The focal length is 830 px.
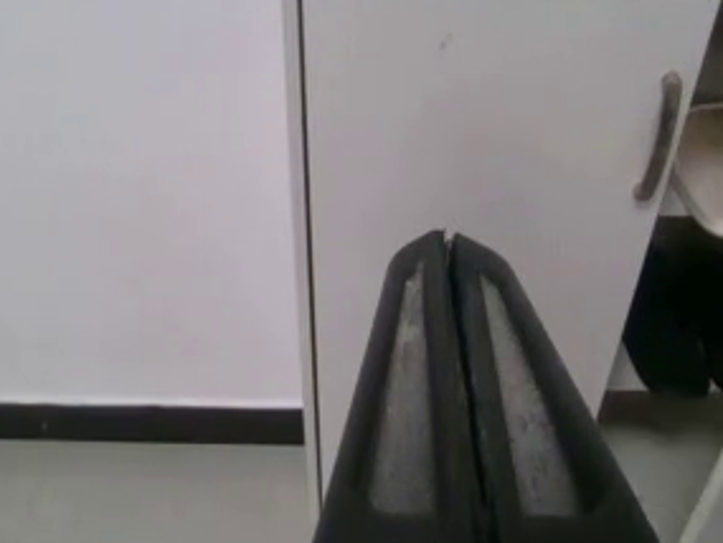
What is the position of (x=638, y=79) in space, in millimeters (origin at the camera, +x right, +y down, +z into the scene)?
(167, -116, 504)

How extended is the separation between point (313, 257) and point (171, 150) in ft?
1.118

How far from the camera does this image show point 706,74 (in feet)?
2.624

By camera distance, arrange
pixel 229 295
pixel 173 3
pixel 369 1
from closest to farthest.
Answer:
1. pixel 369 1
2. pixel 173 3
3. pixel 229 295

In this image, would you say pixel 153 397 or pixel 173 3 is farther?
pixel 153 397

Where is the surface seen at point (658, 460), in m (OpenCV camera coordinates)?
(0.350, 0.224, 0.968)

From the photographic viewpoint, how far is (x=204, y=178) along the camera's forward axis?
874 mm

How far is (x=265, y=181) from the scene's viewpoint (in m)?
0.873

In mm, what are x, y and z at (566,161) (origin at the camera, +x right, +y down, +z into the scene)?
(132, -71, 538)

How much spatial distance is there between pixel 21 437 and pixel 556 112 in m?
0.903

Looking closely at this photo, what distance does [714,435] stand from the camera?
993mm

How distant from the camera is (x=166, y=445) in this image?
3.713ft

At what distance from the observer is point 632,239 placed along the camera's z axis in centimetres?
58.1

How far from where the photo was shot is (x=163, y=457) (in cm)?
111.7

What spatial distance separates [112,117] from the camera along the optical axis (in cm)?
83.1

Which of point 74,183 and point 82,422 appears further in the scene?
point 82,422

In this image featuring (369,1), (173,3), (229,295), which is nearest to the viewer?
(369,1)

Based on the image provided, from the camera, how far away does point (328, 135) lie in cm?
51.8

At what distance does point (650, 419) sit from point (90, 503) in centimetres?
71.6

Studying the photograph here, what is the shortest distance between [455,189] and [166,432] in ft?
2.332

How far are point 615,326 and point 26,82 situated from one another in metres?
0.589

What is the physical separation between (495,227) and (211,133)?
1.237ft

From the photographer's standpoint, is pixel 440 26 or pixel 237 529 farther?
pixel 237 529
